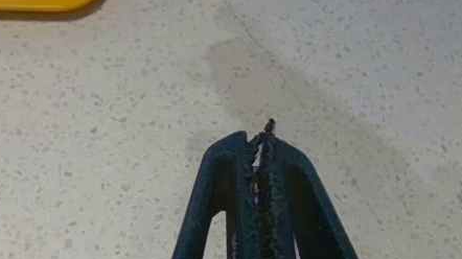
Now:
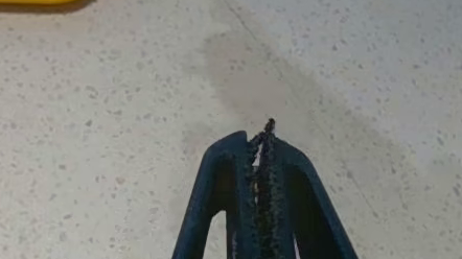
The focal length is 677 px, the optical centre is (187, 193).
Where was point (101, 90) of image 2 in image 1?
[106, 97]
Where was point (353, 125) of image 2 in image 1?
[357, 133]
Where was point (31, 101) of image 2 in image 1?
[37, 109]
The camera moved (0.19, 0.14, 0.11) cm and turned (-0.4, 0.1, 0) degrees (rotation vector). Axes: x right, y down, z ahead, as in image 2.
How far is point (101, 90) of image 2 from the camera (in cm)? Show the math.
Same point in image 1: (106, 97)
Lens distortion: small
Without the rotation = (106, 97) rotated by (0.4, -0.1, 0) degrees = (105, 92)
Disparity in x = 105 - 101 = 4 px, too small to triangulate
Estimated depth: about 38.1 cm
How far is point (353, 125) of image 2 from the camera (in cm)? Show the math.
Same point in image 1: (357, 133)
Lens distortion: small
Without the rotation = (357, 133) rotated by (0.4, -0.1, 0) degrees = (356, 128)
Disparity in x = 356 - 353 = 3 px, too small to triangulate
Estimated depth: about 38.4 cm
